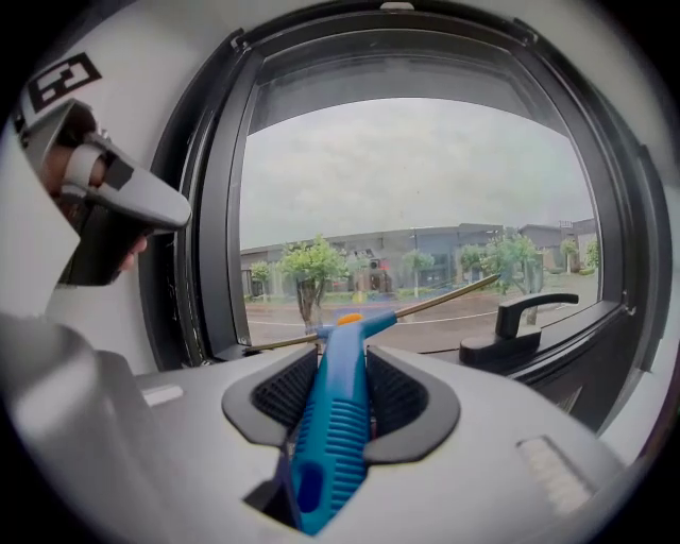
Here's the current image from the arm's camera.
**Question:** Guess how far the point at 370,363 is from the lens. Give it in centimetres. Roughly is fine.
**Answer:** 9

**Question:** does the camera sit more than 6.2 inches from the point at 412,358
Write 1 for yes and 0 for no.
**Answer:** 0

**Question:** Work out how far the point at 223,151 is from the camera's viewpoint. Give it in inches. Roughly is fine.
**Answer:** 8

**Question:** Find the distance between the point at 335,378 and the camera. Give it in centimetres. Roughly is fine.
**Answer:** 8

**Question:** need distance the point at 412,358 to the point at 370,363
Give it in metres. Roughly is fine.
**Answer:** 0.03

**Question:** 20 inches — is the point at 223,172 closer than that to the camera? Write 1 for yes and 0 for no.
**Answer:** 1

